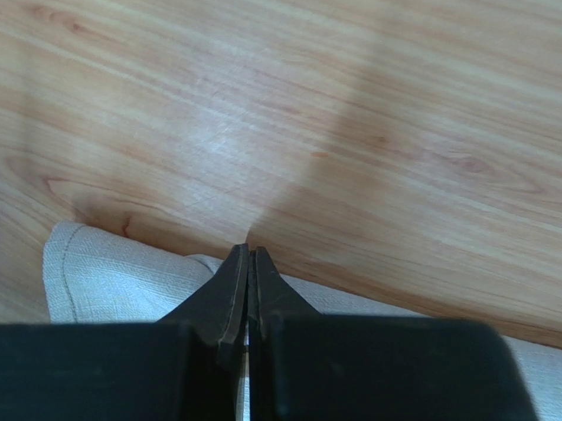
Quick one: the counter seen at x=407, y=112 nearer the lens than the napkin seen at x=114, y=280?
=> yep
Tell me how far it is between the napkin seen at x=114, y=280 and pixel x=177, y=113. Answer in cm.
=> approximately 7.4cm
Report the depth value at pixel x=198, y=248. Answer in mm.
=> approximately 160mm
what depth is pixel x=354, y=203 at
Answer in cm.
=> approximately 14.0cm
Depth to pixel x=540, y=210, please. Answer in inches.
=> approximately 5.1in
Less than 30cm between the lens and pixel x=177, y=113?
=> yep
